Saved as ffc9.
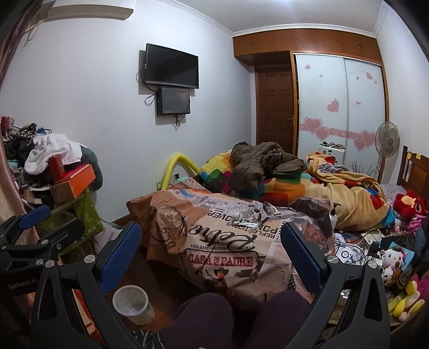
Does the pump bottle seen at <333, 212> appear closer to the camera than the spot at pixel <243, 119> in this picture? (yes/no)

Yes

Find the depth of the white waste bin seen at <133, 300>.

642 millimetres

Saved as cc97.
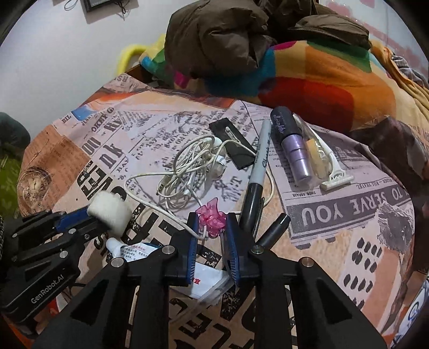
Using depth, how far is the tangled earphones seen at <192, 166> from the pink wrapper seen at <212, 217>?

57 millimetres

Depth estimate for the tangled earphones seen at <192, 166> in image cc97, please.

160 millimetres

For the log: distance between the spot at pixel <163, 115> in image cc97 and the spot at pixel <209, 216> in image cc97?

173 millimetres

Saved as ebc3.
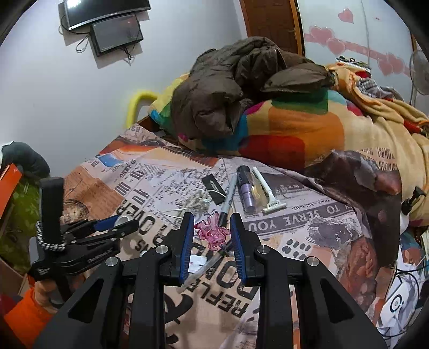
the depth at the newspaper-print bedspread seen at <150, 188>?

358 millimetres

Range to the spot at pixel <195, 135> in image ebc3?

392 millimetres

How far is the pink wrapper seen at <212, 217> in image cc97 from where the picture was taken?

125 millimetres

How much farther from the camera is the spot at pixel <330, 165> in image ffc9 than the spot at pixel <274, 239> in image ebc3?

688 millimetres

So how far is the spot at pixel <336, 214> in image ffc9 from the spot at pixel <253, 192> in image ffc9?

470 millimetres

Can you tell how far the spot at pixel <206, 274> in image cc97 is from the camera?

105 millimetres

